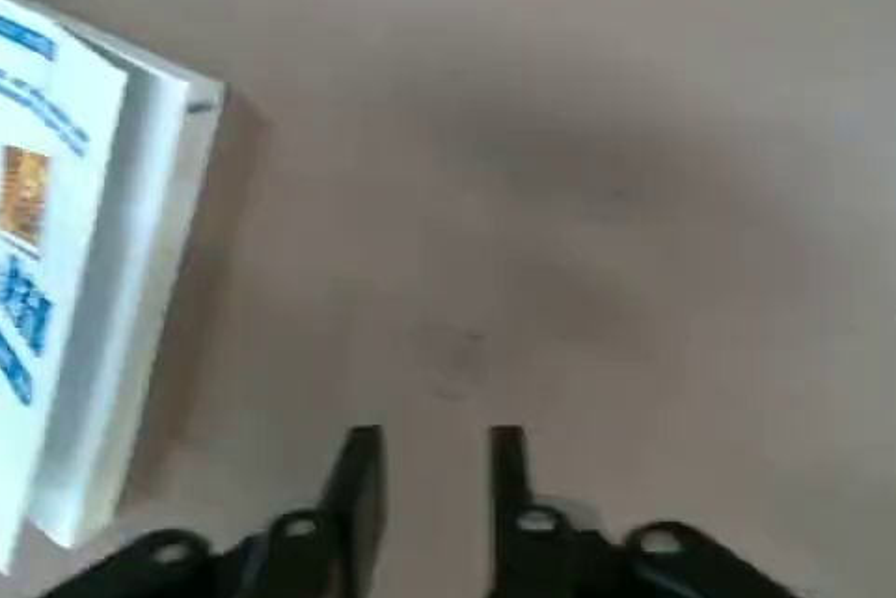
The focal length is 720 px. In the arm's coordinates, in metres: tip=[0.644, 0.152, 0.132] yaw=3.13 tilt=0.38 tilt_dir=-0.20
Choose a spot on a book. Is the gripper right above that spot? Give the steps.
Book: at (64, 146)
Where the gripper would land: (580, 333)
Error right in the image ≈ -0.226 m
Error up in the image ≈ 0.074 m
Image right, in the arm's axes = (cos(yaw), sin(yaw)) = (cos(3.13), sin(3.13)) = (-1.000, 0.012)
Image up, in the arm's axes = (-sin(yaw), cos(yaw)) = (-0.012, -1.000)
Move = error right × image right + error up × image up = -0.226 × (-1.000, 0.012) + 0.074 × (-0.012, -1.000) = (0.225, -0.077) m
New position = tip + move = (0.644, 0.152) + (0.225, -0.077) = (0.869, 0.075) m
Distance to move = √(0.225² + (-0.077)²) = 0.238 m
Lined up (within 0.02 m)? 0.238 ≥ 0.02, so no
